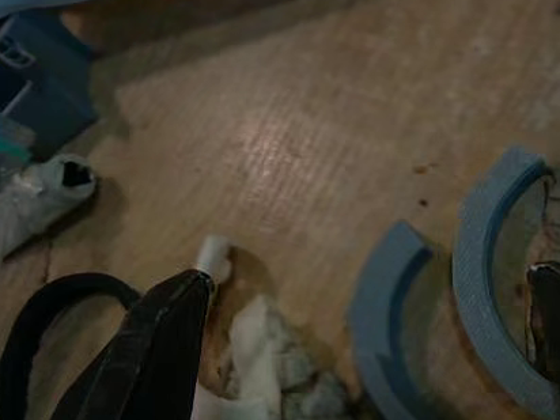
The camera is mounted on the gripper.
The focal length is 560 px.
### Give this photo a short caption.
Gripper over a cluttered wooden surface

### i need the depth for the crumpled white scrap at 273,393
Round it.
0.12 meters

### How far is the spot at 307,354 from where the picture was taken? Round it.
0.13 meters

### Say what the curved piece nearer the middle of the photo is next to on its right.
It is next to another curved blue-grey piece.

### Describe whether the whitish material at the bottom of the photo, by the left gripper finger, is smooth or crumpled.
It is crumpled.

